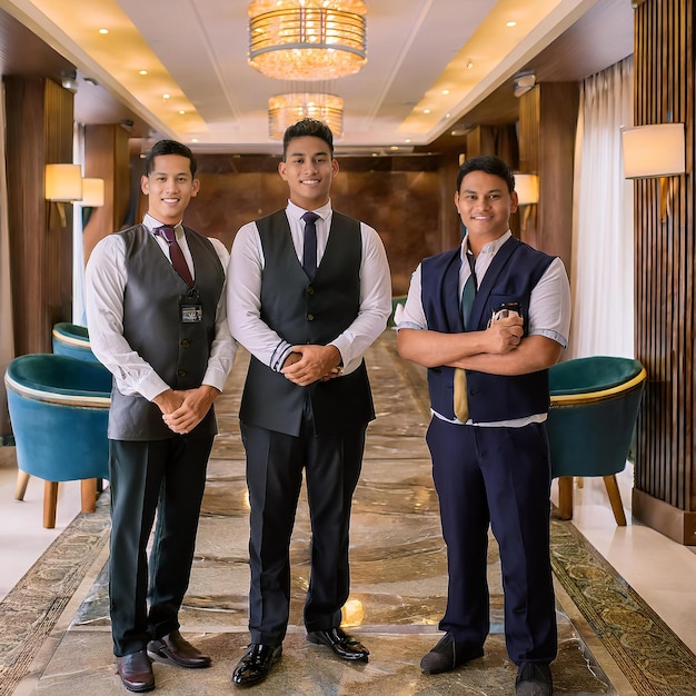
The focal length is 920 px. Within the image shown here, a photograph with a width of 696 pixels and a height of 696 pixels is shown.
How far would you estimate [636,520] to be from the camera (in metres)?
5.19

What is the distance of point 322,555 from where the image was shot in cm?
310

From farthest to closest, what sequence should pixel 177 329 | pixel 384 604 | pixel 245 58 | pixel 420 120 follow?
1. pixel 420 120
2. pixel 245 58
3. pixel 384 604
4. pixel 177 329

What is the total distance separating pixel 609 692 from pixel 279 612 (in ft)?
3.64

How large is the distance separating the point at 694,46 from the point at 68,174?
4813 millimetres

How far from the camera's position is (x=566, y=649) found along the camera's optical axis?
3305mm

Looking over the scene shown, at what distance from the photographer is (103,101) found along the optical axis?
9.20m

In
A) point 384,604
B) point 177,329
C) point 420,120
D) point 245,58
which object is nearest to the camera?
point 177,329

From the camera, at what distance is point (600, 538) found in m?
4.84

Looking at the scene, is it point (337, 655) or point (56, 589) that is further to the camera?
point (56, 589)

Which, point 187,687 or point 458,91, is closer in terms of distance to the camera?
point 187,687

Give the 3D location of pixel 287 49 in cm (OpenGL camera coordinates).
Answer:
(-46, 225, -689)

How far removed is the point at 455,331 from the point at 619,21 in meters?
4.01

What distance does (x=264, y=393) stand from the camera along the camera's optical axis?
2.99 metres

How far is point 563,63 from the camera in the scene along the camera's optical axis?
752 cm

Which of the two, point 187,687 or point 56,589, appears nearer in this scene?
point 187,687

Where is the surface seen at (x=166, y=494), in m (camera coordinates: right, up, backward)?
(-0.60, -0.48, -3.03)

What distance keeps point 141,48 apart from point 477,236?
23.1ft

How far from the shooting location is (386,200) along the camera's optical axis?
16719mm

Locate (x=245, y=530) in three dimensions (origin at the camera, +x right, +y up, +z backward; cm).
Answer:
(-54, -97, -484)

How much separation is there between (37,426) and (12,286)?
2.99 meters

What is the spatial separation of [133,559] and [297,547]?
5.66ft

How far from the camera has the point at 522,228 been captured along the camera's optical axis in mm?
9180
